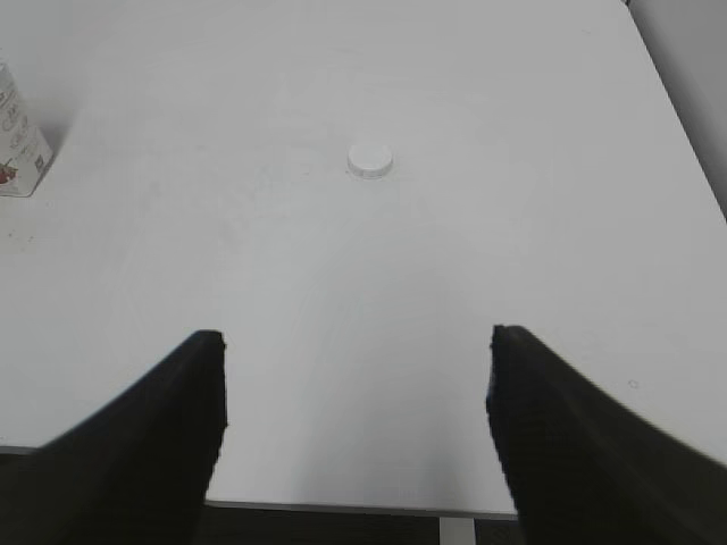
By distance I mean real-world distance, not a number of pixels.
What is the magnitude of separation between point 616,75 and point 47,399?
1.747 feet

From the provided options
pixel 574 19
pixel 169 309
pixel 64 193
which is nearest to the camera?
pixel 169 309

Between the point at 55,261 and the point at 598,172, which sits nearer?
the point at 55,261

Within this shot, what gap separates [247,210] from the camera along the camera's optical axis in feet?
1.395

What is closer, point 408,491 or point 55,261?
point 408,491

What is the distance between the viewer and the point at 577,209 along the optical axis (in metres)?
0.435

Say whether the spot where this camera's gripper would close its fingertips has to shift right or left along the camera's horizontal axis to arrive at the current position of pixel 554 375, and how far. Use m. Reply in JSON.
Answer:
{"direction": "right", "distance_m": 0.033}

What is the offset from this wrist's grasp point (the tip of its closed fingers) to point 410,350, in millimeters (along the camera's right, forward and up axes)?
(30, 237, -38)

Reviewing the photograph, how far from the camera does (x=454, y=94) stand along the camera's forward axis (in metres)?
0.508

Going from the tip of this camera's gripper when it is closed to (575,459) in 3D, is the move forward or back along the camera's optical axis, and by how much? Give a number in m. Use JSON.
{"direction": "back", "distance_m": 0.041}

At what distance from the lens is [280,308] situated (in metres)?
0.373

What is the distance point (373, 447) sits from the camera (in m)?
0.321

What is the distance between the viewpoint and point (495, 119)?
19.31 inches

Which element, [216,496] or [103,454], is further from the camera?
[216,496]

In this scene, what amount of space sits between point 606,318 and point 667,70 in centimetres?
33.0

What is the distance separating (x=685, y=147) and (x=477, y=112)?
0.581 feet

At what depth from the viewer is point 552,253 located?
40.9 centimetres

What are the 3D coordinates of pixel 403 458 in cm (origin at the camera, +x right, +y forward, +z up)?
(2.1, 31.8, -11.8)

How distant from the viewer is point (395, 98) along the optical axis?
0.506 meters

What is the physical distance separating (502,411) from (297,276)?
288 millimetres

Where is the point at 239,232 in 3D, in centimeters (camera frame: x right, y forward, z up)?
(-9.4, 41.2, 1.4)

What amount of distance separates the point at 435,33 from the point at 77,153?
13.78 inches

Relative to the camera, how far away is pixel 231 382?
0.341 metres

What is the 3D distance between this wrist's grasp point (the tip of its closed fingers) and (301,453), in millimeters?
219

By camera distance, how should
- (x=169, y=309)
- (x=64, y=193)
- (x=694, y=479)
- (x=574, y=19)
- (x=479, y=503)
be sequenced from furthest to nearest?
1. (x=574, y=19)
2. (x=64, y=193)
3. (x=169, y=309)
4. (x=479, y=503)
5. (x=694, y=479)

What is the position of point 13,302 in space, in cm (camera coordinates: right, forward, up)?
(-23.4, 37.2, -3.4)

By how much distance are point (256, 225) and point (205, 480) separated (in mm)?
321
